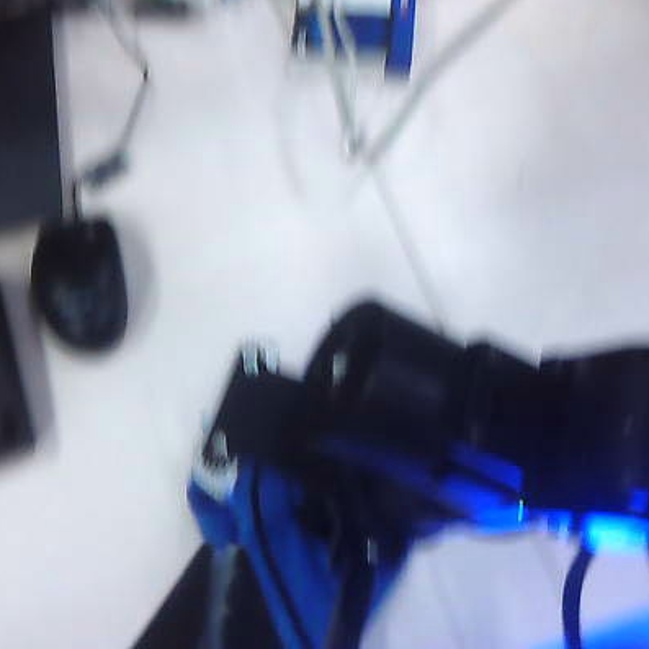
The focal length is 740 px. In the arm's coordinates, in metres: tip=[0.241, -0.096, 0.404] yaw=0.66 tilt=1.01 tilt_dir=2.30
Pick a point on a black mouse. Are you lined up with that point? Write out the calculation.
Black mouse: at (80, 286)
Where the gripper would land if lowered vertically: (338, 643)
Gap right in the picture ≈ -0.169 m
Gap up in the picture ≈ 0.207 m
Picture right, in the arm's axes = (cos(yaw), sin(yaw)) = (cos(0.66), sin(0.66)) = (0.790, 0.613)
Picture up, in the arm's axes = (-sin(yaw), cos(yaw)) = (-0.613, 0.790)
Move = gap right · picture right + gap up · picture up = -0.169 · (0.790, 0.613) + 0.207 · (-0.613, 0.790) = (-0.260, 0.060) m
Goal = tip + move = (0.241, -0.096) + (-0.260, 0.060) = (-0.019, -0.036) m
Distance to move = √((-0.260)² + 0.060²) = 0.267 m
Lined up (within 0.02 m)? 0.267 ≥ 0.02, so no
